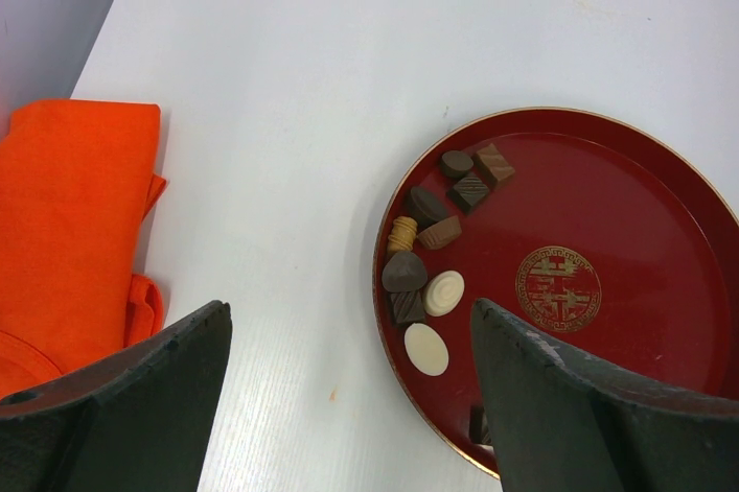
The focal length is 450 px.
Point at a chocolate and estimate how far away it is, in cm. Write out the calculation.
Position in the image: (405, 274)
Edge pixels: (383, 271), (425, 271)
Span in pixels = 425 - 383 = 42 px
Actual span ≈ 3.2 cm
Depth = focal length × actual span / span in pixels = 450 × 3.2 / 42 = 34.3 cm
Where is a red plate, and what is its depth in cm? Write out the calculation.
Position in the image: (607, 209)
Edge pixels: (379, 327), (738, 225)
Span in pixels = √((738 - 379)² + (327 - 225)²) = 373 px
Actual span ≈ 30.1 cm
Depth = focal length × actual span / span in pixels = 450 × 30.1 / 373 = 36.3 cm
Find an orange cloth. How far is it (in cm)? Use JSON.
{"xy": [29, 302], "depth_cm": 32.4}
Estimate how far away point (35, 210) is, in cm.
34.2
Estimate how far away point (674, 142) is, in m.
0.404
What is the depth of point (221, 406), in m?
0.331
